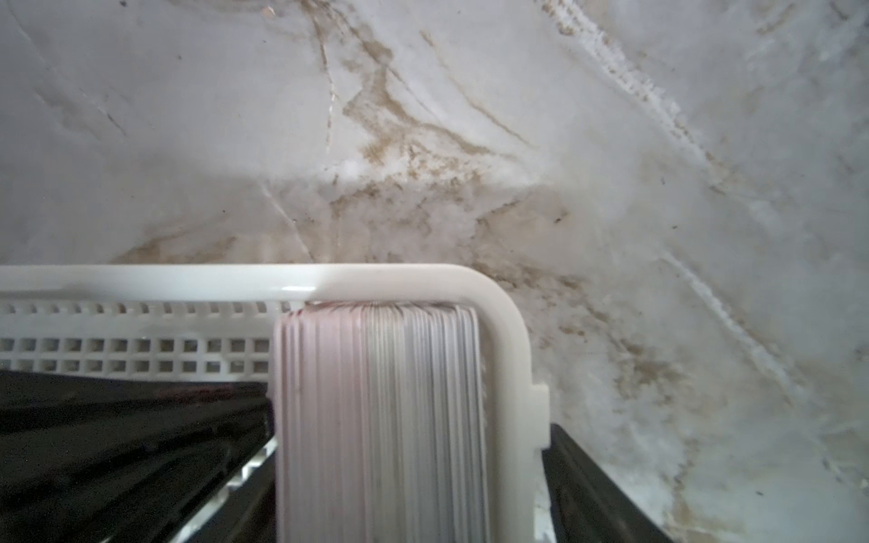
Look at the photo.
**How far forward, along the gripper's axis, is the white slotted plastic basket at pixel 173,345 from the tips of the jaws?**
1.1 inches.

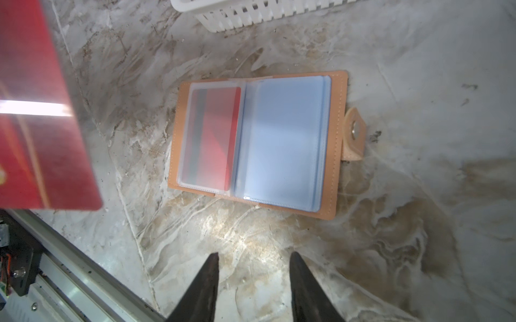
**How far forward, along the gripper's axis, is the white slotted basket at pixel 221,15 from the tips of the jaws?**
5.2 inches.

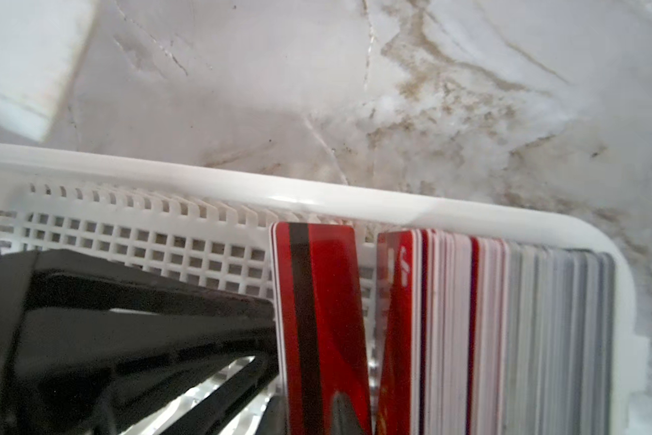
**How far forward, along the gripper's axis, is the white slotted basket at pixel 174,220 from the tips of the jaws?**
3.1 inches.

